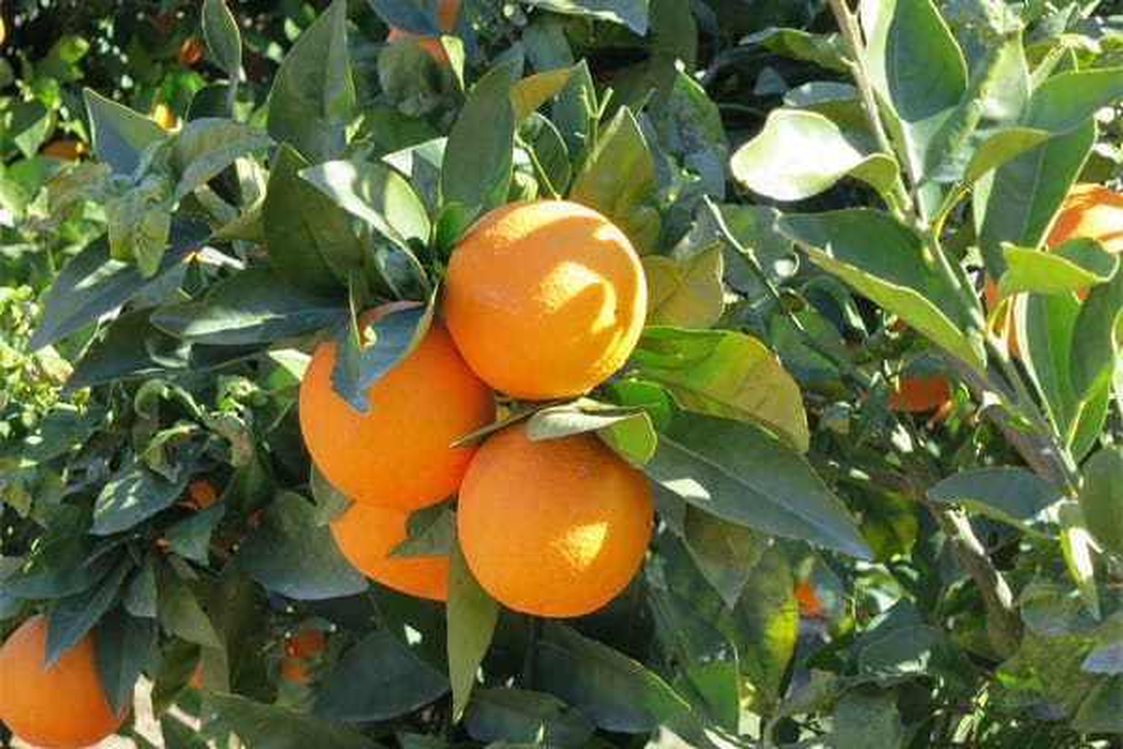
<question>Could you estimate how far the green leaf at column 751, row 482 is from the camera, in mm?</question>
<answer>About 987 mm.</answer>
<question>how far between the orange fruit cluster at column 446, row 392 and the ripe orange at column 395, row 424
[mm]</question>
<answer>About 26 mm.</answer>
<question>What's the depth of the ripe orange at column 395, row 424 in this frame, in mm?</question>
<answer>About 970 mm.</answer>
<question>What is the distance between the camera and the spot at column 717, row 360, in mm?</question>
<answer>About 1009 mm.</answer>
